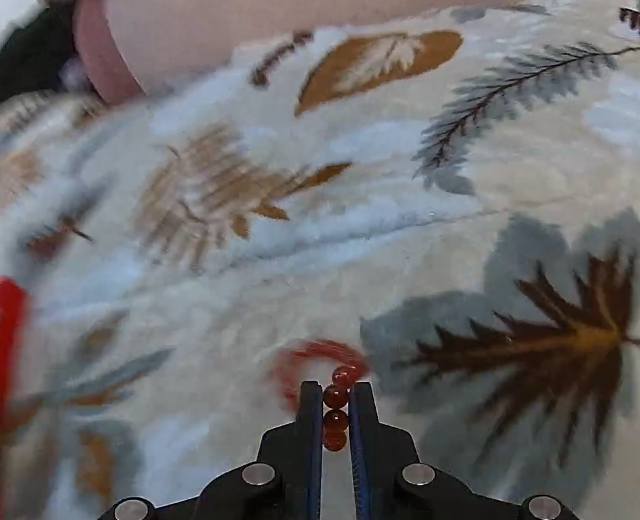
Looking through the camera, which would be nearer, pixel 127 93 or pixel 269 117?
pixel 269 117

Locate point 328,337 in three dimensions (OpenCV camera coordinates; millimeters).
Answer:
(4, 35, 181)

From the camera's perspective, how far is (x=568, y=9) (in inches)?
12.07

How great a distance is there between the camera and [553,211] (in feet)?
0.595

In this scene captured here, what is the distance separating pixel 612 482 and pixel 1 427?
338mm

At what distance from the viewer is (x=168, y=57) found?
464 mm

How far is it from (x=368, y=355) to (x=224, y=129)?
0.231m

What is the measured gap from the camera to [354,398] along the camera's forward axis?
0.365 ft

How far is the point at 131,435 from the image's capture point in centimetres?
17.9

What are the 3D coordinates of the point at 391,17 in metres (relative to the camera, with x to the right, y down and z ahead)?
(0.080, -0.284, 0.411)

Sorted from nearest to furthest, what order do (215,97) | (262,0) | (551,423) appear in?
(551,423), (215,97), (262,0)

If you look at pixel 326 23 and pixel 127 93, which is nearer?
pixel 326 23

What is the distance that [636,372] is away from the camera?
12.5cm

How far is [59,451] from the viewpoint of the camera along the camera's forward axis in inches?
7.23

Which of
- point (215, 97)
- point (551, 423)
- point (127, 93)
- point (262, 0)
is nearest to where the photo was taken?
point (551, 423)

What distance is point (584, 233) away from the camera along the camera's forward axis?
0.168m

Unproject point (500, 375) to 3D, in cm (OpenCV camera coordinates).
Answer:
(7.1, 4.5, 14.7)

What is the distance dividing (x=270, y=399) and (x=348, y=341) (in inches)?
1.69

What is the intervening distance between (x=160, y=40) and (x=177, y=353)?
17.24 inches

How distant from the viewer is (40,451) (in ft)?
0.612

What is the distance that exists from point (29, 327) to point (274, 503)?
10.98 inches

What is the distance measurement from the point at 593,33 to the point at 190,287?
39.2 centimetres

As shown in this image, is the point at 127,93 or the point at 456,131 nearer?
the point at 456,131
